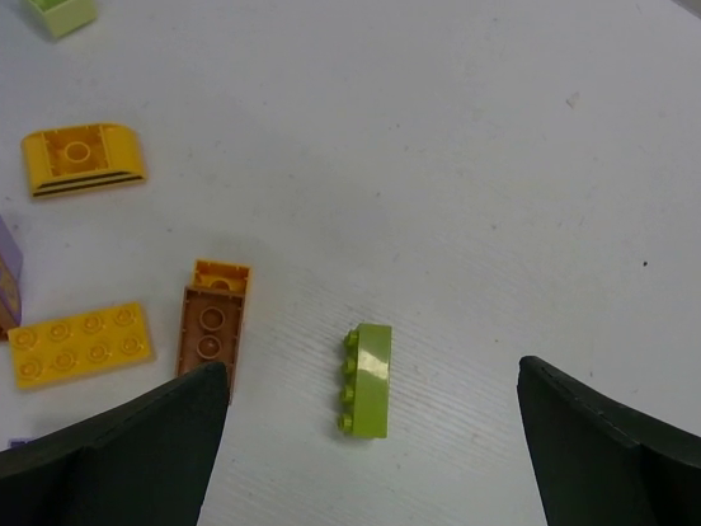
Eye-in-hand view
Prompt: If a bug swapped left and right in a detector, which object would it wrongly call the right one, the longer lime green brick at [61, 14] or the small lime-green plastic brick at [366, 367]?
Response: the longer lime green brick

Prompt: After turning the image a quarter turn counterclockwise, would the small lime-green plastic brick at [366, 367] sit above or below the longer lime green brick at [61, 14]?
Response: above

Prompt: If a printer prints this photo starting from its top edge, which of the longer lime green brick at [61, 14] or the small lime-green plastic brick at [366, 367] gets printed first?
Response: the longer lime green brick

Prompt: Reading the photo row by row from the bottom, which of the longer lime green brick at [61, 14] or the small lime-green plastic brick at [366, 367] would you reach first?
Response: the small lime-green plastic brick

